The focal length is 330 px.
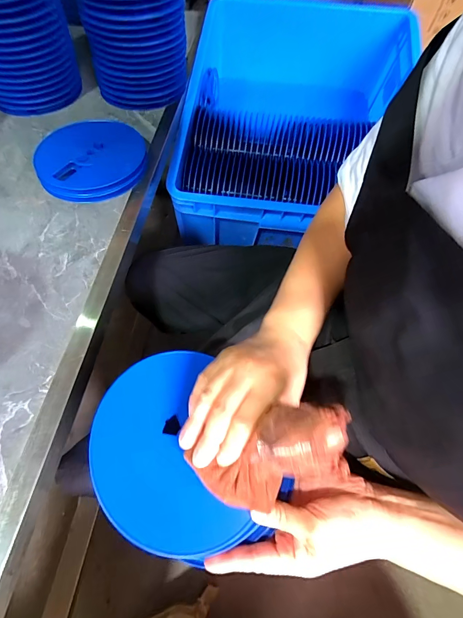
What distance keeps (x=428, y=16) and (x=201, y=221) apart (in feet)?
4.62

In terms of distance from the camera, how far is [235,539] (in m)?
0.29

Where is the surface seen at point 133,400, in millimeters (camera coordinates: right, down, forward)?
(-97, 89, 313)

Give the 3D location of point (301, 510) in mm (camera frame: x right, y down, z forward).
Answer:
(59, 173, 293)

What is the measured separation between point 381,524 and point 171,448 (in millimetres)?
187

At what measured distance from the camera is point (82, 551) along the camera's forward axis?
0.53 meters

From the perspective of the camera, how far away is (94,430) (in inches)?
11.27

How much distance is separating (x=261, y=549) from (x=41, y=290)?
1.223ft

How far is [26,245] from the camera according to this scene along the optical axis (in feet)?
1.43

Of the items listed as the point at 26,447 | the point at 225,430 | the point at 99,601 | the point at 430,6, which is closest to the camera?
the point at 225,430

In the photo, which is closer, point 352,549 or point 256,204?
point 352,549

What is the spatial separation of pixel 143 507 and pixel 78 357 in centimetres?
17.6

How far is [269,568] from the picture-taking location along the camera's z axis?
11.42 inches

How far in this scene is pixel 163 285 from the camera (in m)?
0.53

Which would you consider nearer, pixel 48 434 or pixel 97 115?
pixel 48 434

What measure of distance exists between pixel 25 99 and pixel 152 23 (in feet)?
0.89

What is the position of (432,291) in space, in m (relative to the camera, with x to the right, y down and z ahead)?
(0.134, -0.012, 0.232)

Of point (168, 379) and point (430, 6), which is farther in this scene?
point (430, 6)

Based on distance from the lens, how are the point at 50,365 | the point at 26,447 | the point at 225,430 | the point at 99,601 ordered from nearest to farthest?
the point at 225,430, the point at 26,447, the point at 50,365, the point at 99,601

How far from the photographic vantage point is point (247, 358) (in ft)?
1.03

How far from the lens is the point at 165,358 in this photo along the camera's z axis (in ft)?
1.13

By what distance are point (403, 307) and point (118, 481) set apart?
26.8 cm

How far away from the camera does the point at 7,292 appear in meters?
0.40
